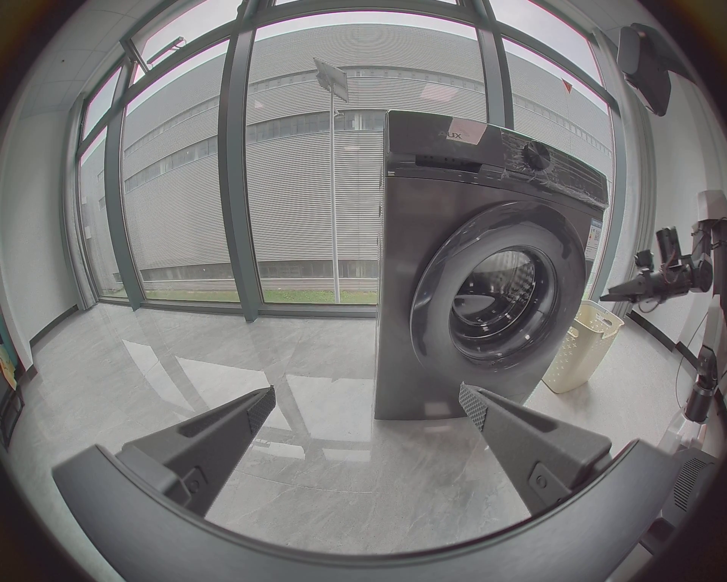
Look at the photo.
**Find the depth of the point at (253, 330). [m]**
About 1.074 metres.

**Figure out the depth difference between the point at (300, 200) and the closer point at (417, 269)
[m]**
About 0.646 metres.

**I'd like the distance from the camera to the point at (398, 395). [m]**
About 0.522 metres.

